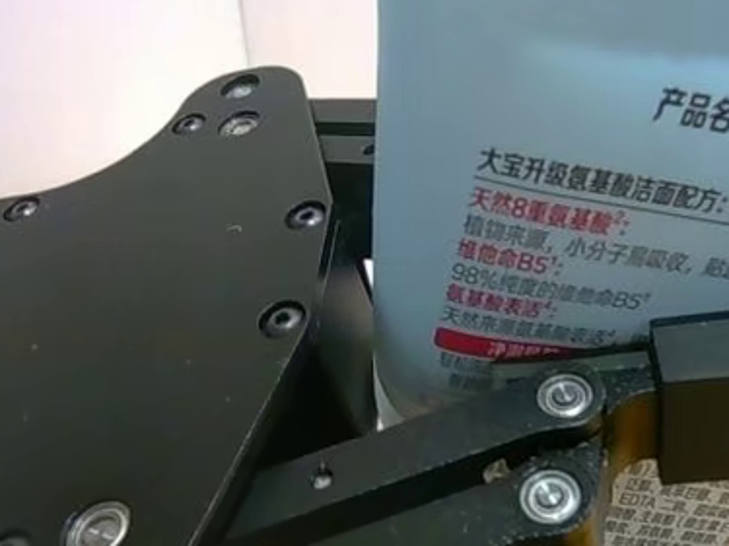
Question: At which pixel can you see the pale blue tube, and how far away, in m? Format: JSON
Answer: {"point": [696, 154], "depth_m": 0.061}

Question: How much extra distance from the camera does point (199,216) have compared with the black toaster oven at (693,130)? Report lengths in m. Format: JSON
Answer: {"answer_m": null}

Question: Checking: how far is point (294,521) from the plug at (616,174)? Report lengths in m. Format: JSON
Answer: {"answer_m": null}

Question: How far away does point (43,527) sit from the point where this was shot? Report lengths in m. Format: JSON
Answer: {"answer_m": 0.071}

